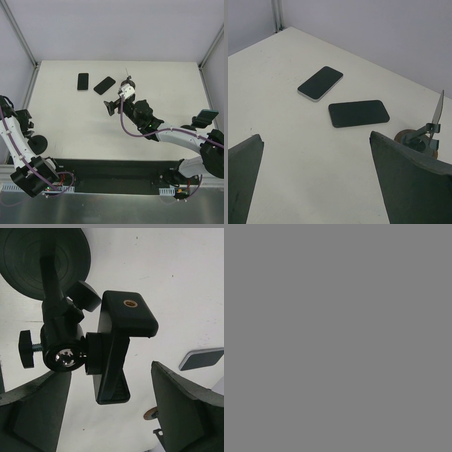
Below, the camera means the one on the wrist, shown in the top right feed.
**Question:** Is the dark grey rectangular phone located at 359,114 left or right of the gripper, and by how much, in cm?
**Answer:** 10.3 centimetres to the right

**Question:** Based on this wrist cam shot, is the brownish disc located at 398,136 left of where the TCP is now? Yes or no?
**Answer:** no

**Question:** The brownish disc located at 398,136 — how far ahead of the fingertips along the approach axis, in cm?
**Answer:** 15.2 centimetres

**Question:** Need depth of the dark grey rectangular phone located at 359,114 from the camera. Report lengths in cm.
**Answer:** 45.9 centimetres

